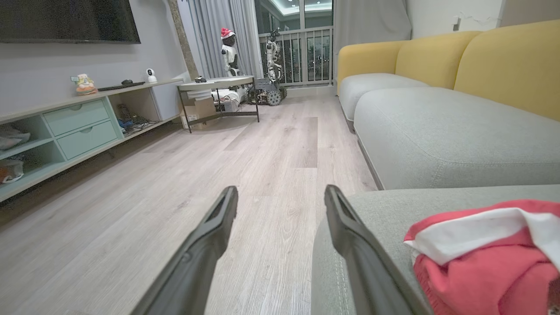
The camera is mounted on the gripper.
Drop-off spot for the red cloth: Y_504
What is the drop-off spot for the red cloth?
Y_504
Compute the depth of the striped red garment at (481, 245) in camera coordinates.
19cm
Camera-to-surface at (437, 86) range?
154cm
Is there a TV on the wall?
Yes, at the upper left.
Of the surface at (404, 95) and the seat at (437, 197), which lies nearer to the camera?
The seat at (437, 197)
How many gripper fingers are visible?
Two gripper fingers are visible.
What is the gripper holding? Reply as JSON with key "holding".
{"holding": null}
